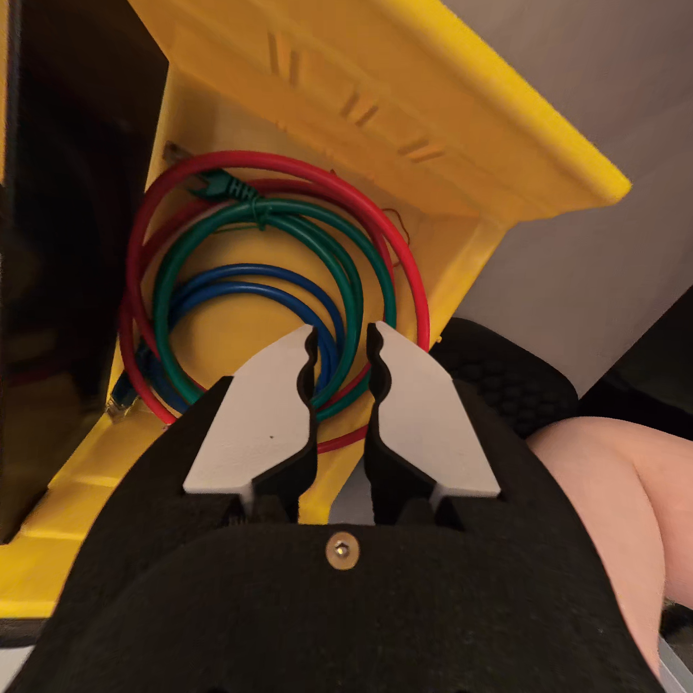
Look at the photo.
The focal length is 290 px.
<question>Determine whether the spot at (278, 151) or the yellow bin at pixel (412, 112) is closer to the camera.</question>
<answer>the yellow bin at pixel (412, 112)</answer>
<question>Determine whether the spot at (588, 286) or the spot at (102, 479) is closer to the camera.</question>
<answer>the spot at (102, 479)</answer>
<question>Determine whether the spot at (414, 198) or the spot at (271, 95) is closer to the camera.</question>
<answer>the spot at (271, 95)</answer>
